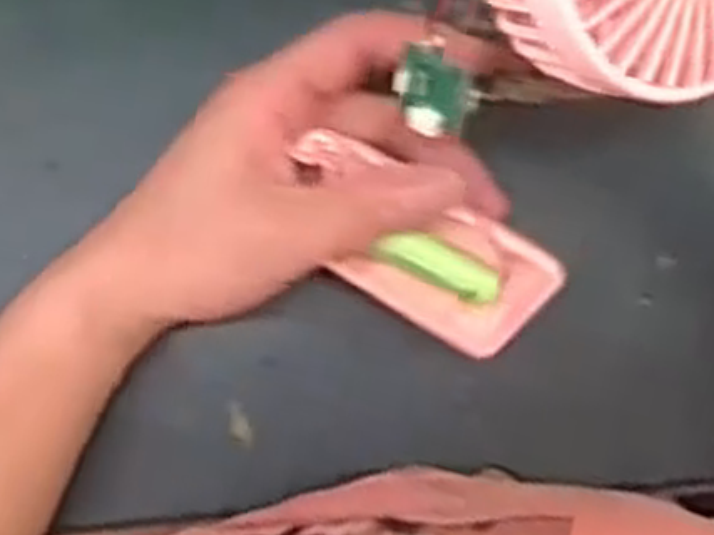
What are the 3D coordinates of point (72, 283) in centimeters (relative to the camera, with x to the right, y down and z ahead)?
(-9.6, 0.6, 40.4)

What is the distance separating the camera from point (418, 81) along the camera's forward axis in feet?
1.220

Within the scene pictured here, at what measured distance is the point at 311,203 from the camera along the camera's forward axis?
0.405 meters

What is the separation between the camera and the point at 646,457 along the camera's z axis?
1.601 ft

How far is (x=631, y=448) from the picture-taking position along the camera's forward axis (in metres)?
0.489

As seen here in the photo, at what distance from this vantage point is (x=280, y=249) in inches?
16.07

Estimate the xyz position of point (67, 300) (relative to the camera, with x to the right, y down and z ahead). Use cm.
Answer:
(-9.7, 1.1, 40.4)

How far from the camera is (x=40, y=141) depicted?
463 millimetres

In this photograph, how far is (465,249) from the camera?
42.2 centimetres

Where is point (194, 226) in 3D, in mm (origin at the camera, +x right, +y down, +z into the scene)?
(-54, -14, 403)

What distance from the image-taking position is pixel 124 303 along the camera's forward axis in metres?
0.409

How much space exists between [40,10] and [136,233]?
131mm

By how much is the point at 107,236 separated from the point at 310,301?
0.107 m

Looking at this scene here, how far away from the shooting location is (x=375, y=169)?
1.329 feet
